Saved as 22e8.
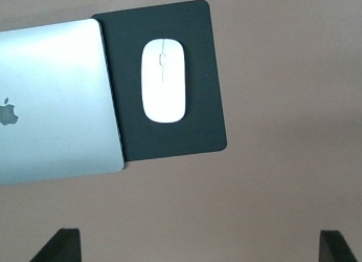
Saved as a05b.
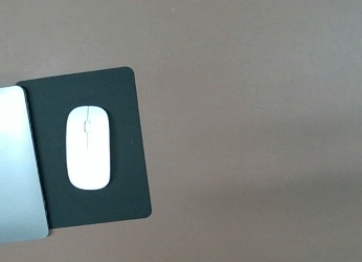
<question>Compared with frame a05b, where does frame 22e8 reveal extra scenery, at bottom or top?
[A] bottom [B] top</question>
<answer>A</answer>
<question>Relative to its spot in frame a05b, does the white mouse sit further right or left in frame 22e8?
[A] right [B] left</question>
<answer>A</answer>
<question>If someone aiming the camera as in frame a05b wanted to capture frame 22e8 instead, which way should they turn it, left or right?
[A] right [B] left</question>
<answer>B</answer>
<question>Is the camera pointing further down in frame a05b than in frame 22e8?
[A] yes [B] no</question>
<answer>B</answer>
